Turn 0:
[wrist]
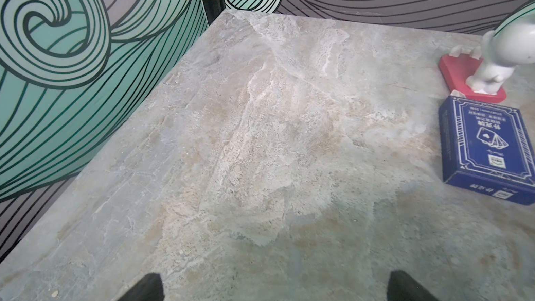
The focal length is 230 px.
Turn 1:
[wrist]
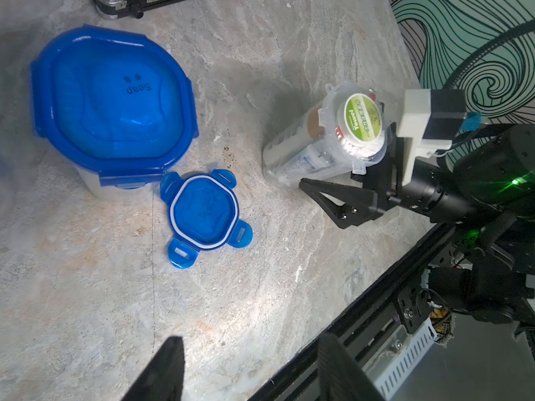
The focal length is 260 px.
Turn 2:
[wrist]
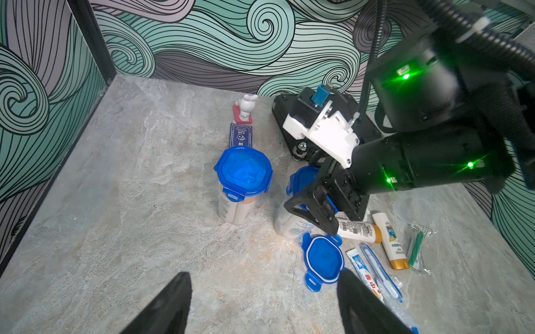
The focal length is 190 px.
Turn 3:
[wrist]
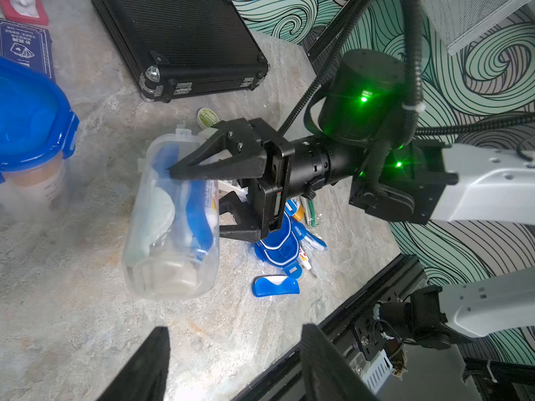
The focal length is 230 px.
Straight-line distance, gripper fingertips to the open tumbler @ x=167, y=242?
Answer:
Roughly 8.0 cm.
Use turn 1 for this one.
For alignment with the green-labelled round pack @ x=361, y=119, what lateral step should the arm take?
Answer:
10.4 cm right.
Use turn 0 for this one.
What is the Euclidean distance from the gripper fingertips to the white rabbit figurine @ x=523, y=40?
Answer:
Roughly 26.9 cm.
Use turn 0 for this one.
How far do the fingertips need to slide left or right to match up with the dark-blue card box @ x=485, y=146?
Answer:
17.4 cm right.
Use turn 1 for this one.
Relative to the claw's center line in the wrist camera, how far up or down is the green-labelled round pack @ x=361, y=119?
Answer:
4.4 cm up.
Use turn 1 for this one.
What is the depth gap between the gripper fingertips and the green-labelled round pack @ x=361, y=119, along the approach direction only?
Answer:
Roughly 17.9 cm.
